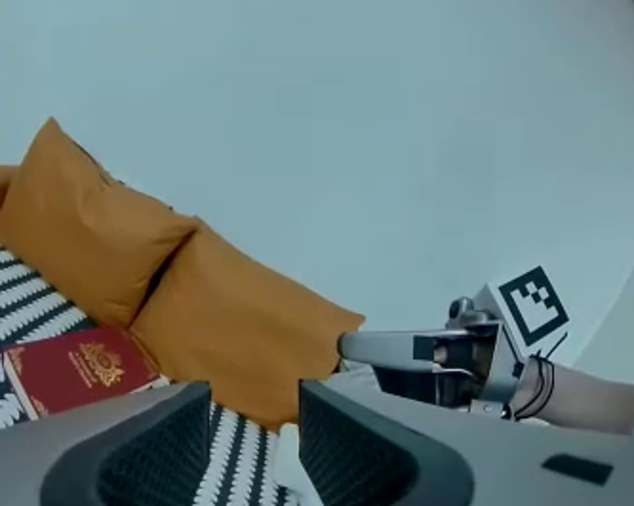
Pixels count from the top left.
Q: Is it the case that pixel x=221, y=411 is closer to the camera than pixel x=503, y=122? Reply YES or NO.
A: YES
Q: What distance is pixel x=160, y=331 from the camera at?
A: It's roughly 60.9cm from the lens.
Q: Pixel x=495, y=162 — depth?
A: 84.7cm from the camera.
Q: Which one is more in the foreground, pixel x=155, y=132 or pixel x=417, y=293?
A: That's pixel x=155, y=132.
